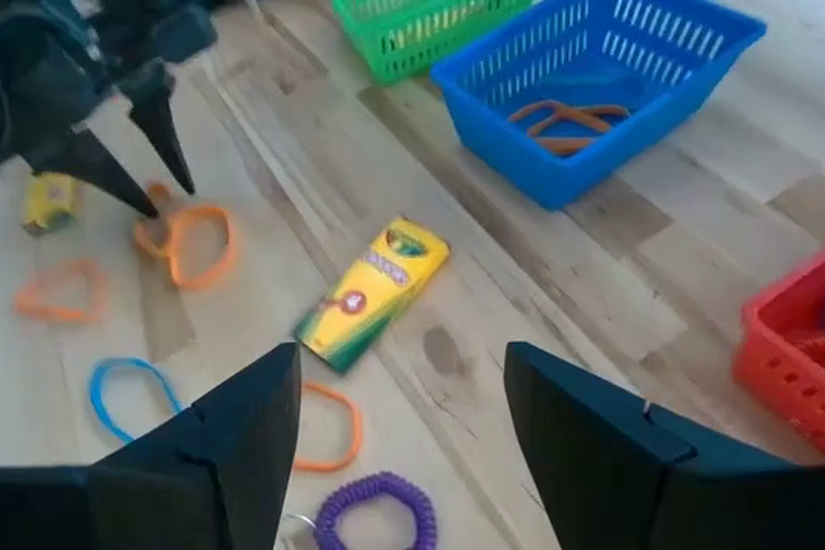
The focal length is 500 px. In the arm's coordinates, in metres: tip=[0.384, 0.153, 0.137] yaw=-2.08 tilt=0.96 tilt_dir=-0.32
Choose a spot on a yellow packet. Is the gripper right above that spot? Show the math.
Yellow packet: pixel (372, 289)
Where the gripper would land: (471, 481)
Offset right in the image ~ -0.042 m
Offset up in the image ~ 0.100 m
Image right, in the arm's axes = (cos(yaw), sin(yaw)) = (cos(-2.08), sin(-2.08)) = (-0.487, -0.873)
Image up, in the arm's axes = (-sin(yaw), cos(yaw)) = (0.873, -0.487)
Move = offset right * image right + offset up * image up = -0.042 * (-0.487, -0.873) + 0.100 * (0.873, -0.487) = (0.108, -0.012) m
New position = tip + move = (0.384, 0.153) + (0.108, -0.012) = (0.492, 0.141) m
Distance to move = sqrt(0.108**2 + (-0.012)**2) = 0.109 m
Lined up (within 0.02 m)? 0.109 >= 0.02, so no
